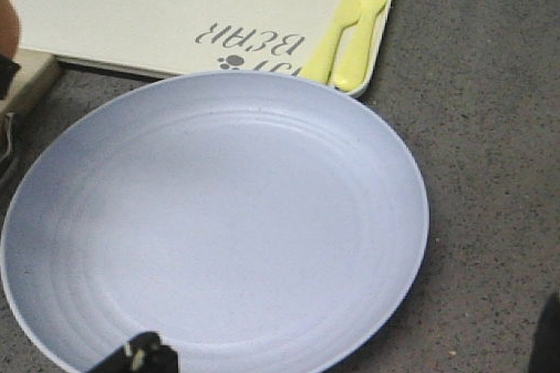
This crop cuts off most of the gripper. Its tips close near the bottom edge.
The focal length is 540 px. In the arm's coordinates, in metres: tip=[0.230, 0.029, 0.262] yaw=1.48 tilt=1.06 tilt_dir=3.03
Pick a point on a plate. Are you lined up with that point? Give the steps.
Plate: at (238, 214)
Going straight down, the gripper lands: below the image
Error right in the image: about -0.063 m
Error up in the image: about 0.166 m
Image right, in the arm's axes = (cos(yaw), sin(yaw)) = (cos(1.48), sin(1.48)) = (0.091, 0.996)
Image up, in the arm's axes = (-sin(yaw), cos(yaw)) = (-0.996, 0.091)
Move = error right * image right + error up * image up = -0.063 * (0.091, 0.996) + 0.166 * (-0.996, 0.091) = (-0.171, -0.048) m
Target = tip + move = (0.230, 0.029) + (-0.171, -0.048) = (0.059, -0.019) m
Distance to move = sqrt((-0.171)^2 + (-0.048)^2) = 0.178 m
Lined up (within 0.02 m)? 0.178 >= 0.02, so no
